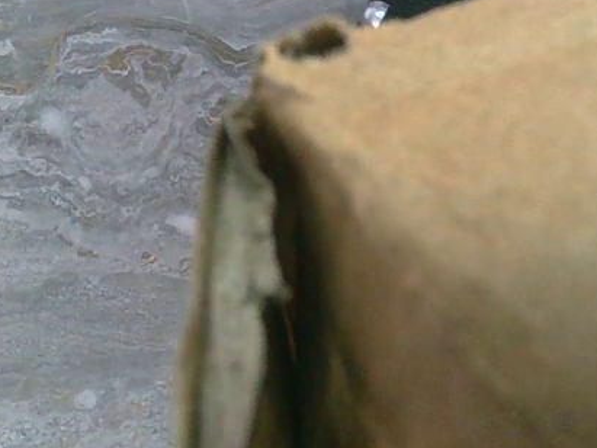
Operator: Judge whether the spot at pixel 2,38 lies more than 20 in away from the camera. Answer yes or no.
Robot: no
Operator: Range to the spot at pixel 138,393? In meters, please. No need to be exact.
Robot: I'd estimate 0.31 m.
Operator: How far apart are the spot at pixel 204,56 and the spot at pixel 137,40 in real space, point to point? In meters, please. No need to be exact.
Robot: It's about 0.05 m.
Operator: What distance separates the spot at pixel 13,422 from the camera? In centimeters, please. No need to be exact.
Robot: About 30 cm.
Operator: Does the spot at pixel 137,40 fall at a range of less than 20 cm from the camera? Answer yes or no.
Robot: no
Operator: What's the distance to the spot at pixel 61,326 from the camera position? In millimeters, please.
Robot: Its depth is about 318 mm.
